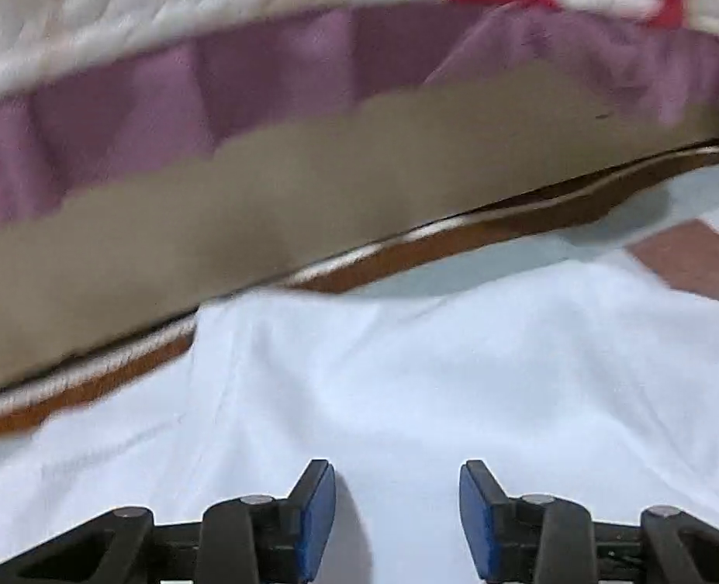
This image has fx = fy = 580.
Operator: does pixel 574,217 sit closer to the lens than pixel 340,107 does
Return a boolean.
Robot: False
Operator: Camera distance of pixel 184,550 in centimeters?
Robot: 9.2
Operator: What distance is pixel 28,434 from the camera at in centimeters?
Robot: 20.4
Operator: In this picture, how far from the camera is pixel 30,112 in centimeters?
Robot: 15.8
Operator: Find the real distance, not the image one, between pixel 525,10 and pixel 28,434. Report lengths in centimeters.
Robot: 24.3
